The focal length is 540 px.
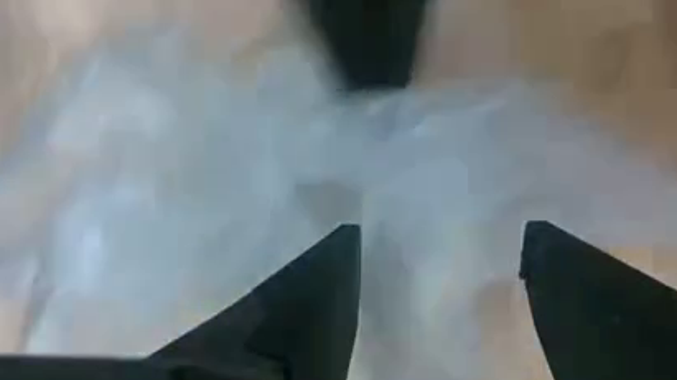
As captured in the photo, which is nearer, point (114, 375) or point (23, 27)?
point (114, 375)

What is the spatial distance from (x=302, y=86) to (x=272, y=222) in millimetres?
68

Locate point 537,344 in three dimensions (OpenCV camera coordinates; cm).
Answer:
(9.4, 7.3, 25.0)

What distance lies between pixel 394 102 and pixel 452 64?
0.109 feet

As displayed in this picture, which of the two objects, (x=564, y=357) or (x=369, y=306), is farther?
(x=369, y=306)

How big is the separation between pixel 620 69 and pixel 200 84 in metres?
0.203

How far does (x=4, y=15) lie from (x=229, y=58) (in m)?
0.113

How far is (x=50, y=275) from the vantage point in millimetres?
276

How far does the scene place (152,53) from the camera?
26.4 cm

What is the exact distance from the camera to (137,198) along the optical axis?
270 millimetres

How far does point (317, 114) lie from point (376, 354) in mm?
118

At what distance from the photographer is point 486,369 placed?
25.3 centimetres

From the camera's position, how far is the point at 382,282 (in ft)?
0.849

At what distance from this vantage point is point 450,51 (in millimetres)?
250

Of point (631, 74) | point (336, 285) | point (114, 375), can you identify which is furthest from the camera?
point (631, 74)

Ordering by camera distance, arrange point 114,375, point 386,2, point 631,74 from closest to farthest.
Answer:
point 114,375 → point 386,2 → point 631,74

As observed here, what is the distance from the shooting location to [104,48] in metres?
0.266

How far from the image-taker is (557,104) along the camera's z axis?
0.806 feet

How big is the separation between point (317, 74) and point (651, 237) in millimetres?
178

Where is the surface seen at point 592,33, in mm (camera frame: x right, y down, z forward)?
(123, -75, 242)

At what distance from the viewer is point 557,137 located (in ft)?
0.808

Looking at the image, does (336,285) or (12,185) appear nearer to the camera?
(336,285)

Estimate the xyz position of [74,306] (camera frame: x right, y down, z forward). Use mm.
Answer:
(-127, 56, 275)
